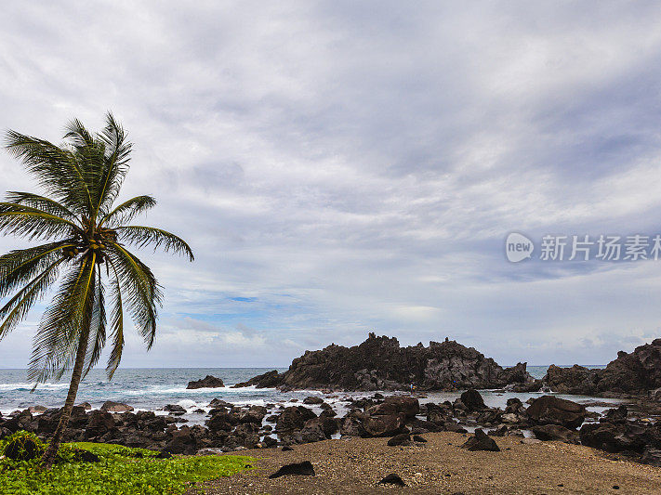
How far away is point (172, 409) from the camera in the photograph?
51107mm

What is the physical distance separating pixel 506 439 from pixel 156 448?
934 inches

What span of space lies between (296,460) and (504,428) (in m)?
17.8

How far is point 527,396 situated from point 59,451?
7995cm

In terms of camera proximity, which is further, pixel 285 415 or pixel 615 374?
pixel 615 374

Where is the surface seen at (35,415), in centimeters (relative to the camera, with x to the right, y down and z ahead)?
(-3121, 1785, 4329)

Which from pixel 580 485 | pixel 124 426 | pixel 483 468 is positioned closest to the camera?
pixel 580 485

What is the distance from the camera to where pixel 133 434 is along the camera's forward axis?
102ft

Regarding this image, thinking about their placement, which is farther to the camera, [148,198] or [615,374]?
[615,374]

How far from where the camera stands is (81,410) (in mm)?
39586

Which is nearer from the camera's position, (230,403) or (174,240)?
(174,240)

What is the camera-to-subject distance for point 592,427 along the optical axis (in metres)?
27.1

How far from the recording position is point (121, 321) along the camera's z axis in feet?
59.7

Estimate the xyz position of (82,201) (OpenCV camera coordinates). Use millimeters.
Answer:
(-10715, -1967, 17603)

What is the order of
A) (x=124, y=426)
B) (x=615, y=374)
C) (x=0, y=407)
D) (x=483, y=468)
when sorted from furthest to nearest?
(x=615, y=374)
(x=0, y=407)
(x=124, y=426)
(x=483, y=468)

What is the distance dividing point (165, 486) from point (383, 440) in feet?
52.0

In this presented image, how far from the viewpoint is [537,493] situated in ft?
47.6

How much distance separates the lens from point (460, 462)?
2020cm

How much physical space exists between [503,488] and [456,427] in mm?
18444

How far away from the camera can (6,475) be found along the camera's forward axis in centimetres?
1486

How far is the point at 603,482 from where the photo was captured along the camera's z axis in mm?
16528

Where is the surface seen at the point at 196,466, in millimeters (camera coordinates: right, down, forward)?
(-6116, 10053, 18517)

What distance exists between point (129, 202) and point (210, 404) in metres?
47.0
